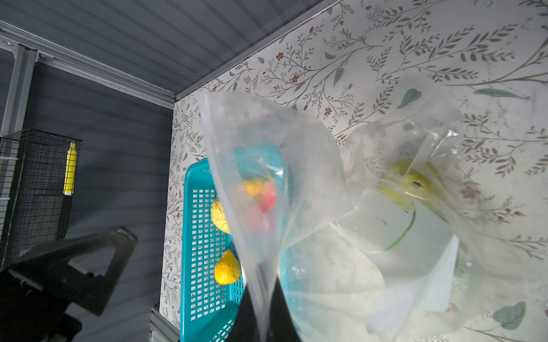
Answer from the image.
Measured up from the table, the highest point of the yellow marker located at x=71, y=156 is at 0.272 meters.
